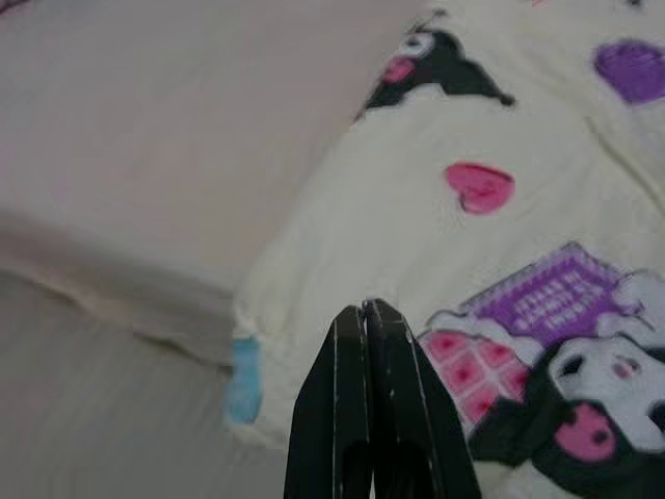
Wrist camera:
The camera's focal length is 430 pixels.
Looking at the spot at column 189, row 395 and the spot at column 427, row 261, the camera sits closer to the spot at column 427, row 261.
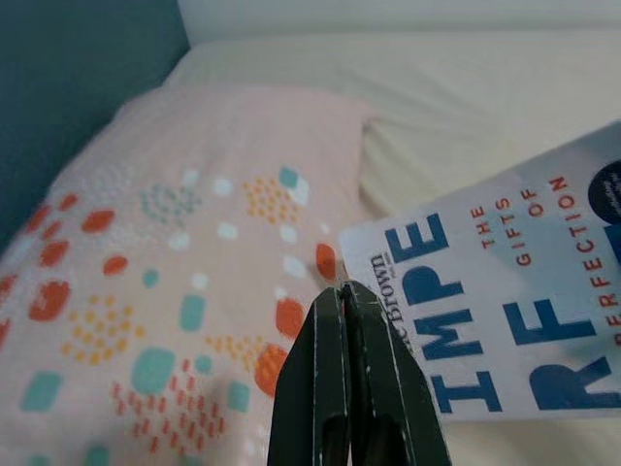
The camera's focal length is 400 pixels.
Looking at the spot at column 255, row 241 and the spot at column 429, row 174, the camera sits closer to the spot at column 255, row 241.
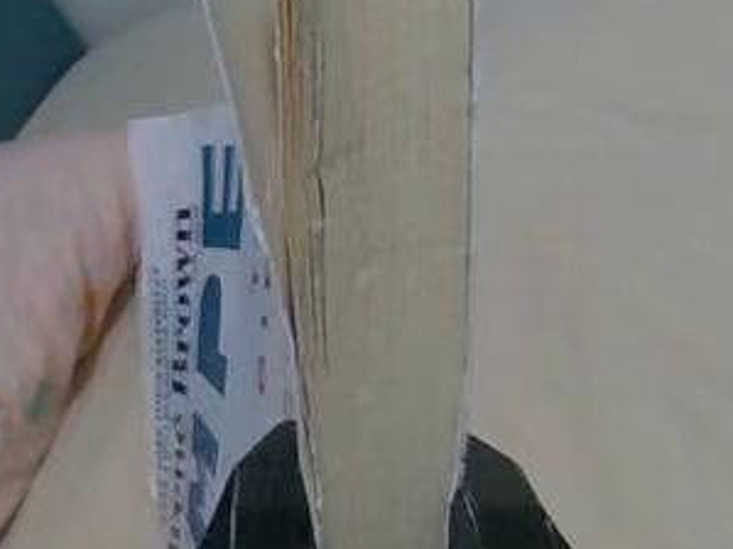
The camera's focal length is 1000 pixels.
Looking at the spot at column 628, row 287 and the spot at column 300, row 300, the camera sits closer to the spot at column 300, row 300.
